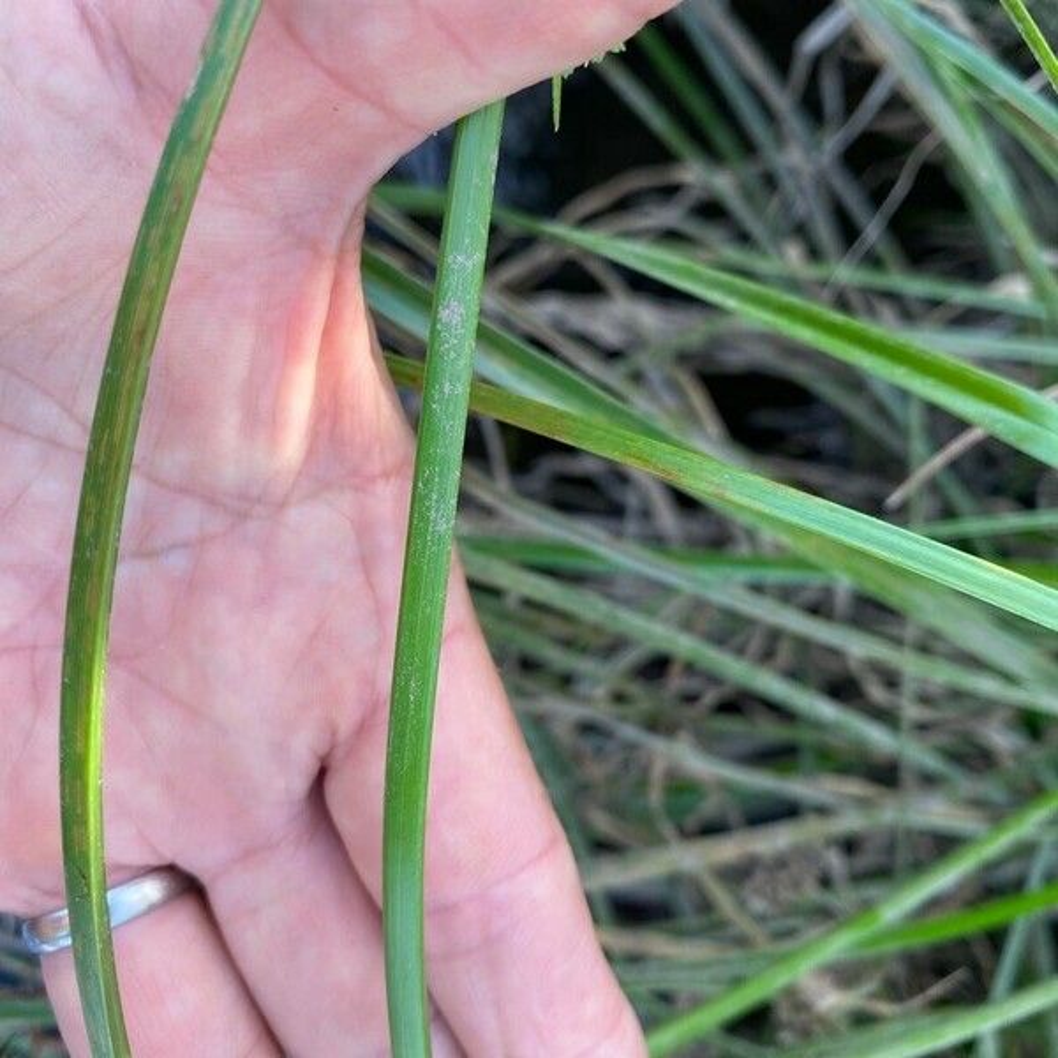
the silver ring size along longest axis - 21 mm
the silver ring distance from lens - 263 mm
